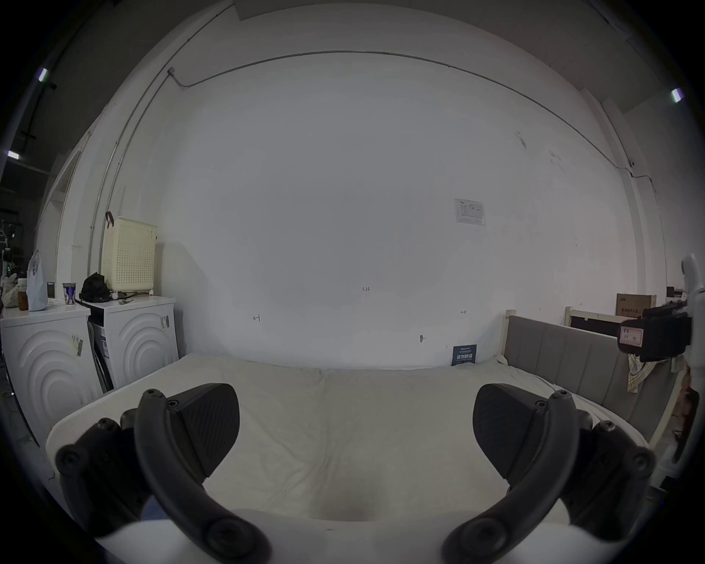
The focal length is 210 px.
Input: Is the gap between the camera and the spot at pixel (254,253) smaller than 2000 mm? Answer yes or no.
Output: yes
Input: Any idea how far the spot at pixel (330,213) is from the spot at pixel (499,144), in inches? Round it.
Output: approx. 59 in
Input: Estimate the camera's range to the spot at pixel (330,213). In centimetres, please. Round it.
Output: approx. 116 cm
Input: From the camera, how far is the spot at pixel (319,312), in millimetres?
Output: approx. 1160 mm
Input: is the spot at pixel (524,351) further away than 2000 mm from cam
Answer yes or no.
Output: no
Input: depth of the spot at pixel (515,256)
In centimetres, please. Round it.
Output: approx. 117 cm
